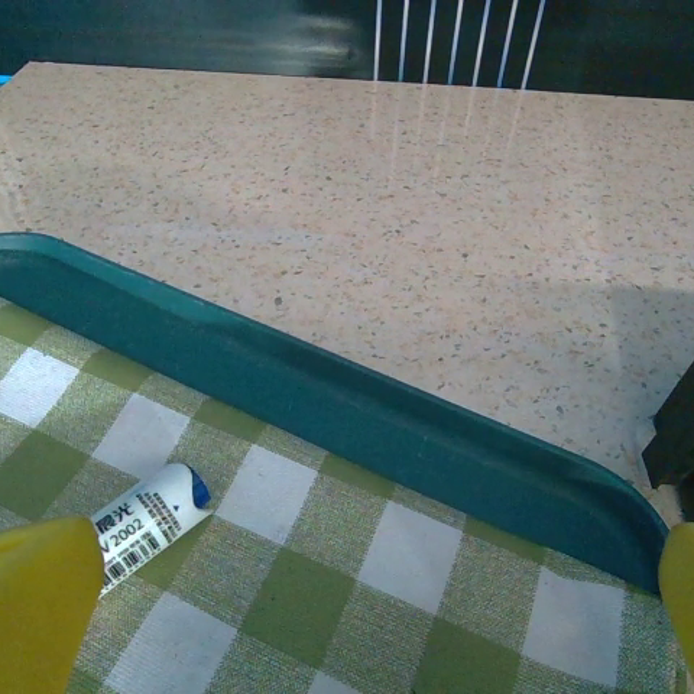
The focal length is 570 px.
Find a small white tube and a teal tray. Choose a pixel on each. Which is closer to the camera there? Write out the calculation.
Small white tube: pixel (155, 525), depth ≈ 15.2 cm
Teal tray: pixel (343, 412), depth ≈ 20.3 cm
Depths: 15.2 < 20.3
Answer: small white tube
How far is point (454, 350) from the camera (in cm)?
23.4
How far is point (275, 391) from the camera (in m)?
0.21
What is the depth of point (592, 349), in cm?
23.9
